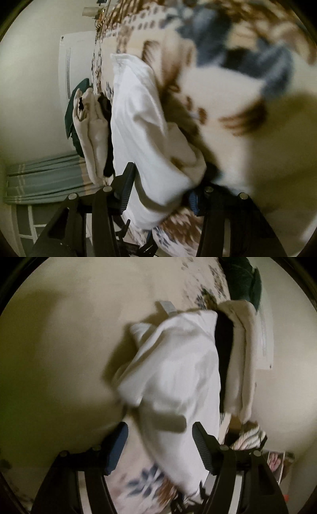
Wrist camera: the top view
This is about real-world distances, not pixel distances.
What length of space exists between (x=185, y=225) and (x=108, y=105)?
1.070ft

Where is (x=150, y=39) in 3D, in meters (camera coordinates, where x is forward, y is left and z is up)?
(0.104, 0.008, 0.104)

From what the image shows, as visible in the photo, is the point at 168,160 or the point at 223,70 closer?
the point at 223,70

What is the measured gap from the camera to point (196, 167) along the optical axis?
0.083 m

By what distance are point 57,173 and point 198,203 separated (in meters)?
2.456

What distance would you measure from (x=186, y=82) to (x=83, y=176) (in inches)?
88.14

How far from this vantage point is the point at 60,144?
1.628 metres

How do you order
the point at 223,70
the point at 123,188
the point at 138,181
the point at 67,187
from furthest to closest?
the point at 67,187 > the point at 138,181 > the point at 123,188 > the point at 223,70

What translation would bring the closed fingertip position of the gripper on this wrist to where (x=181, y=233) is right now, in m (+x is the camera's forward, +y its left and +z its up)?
(0.005, -0.033, -0.108)

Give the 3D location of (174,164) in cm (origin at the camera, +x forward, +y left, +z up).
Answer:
(8.4, -1.2, -2.0)

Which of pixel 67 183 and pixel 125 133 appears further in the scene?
pixel 67 183

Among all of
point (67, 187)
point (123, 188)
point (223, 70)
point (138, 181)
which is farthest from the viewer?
point (67, 187)

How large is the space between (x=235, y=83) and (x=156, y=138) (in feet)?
0.213

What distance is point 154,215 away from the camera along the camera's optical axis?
0.392 ft

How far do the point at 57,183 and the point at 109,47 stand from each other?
2.255 metres

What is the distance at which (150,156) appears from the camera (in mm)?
89

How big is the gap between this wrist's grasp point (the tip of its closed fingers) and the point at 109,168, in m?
0.364

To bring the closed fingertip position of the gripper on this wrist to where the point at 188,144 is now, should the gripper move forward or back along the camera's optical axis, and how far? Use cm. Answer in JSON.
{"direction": "back", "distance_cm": 3.2}

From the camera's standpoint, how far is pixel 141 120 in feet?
0.316

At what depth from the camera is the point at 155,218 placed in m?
0.127

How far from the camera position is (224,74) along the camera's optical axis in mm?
60

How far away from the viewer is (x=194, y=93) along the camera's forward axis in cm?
8.3

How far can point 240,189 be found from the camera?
64 mm

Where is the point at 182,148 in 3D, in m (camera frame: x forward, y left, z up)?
(0.088, -0.019, -0.010)

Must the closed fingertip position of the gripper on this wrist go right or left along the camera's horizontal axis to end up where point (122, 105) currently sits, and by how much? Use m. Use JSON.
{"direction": "left", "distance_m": 0.040}

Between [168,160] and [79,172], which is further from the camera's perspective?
[79,172]
